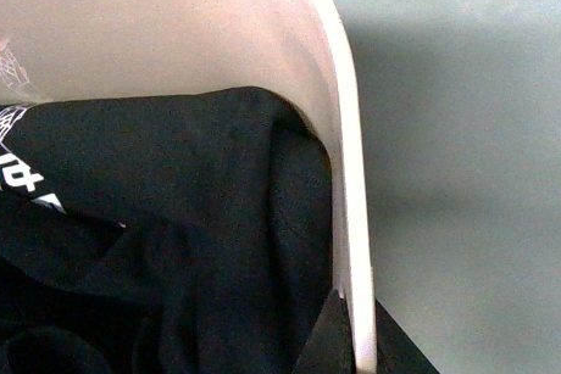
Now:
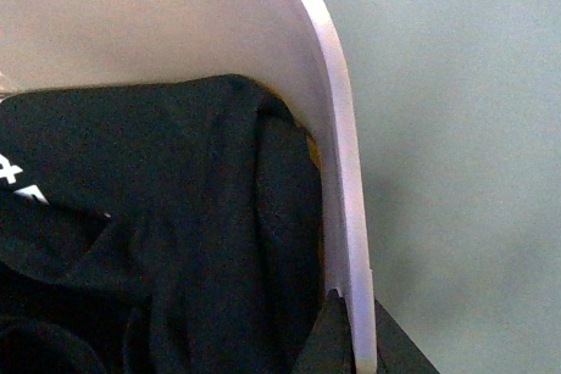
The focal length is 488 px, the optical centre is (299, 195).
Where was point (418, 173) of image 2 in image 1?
[455, 140]
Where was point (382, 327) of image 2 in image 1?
on the gripper
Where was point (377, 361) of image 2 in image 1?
on the gripper
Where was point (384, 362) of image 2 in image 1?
on the gripper
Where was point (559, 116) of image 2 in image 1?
out of view
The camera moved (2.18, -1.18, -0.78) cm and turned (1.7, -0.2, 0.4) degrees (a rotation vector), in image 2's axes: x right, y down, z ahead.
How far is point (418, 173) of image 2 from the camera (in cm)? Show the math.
Match in image 1: (455, 140)
Lens distortion: small
Corrected for the turn = (455, 140) rotated by (-1.7, 0.2, -0.4) degrees = (456, 153)
Shift in x = 456 − 418 = 38 px
Pixels from centre = 456 − 299 = 157 px
Depth = (focal length × move right − pixels from centre × move ahead) ÷ shift = (488 × 2.18 − 157 × (-0.78)) ÷ 38 = (1063.84 − (-122.46)) ÷ 38 = 1186.3 ÷ 38 = 31.2 cm
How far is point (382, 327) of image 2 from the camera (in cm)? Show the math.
Match in image 1: it moves with the camera, so can't triangulate
Estimated depth ≈ 8.3 cm
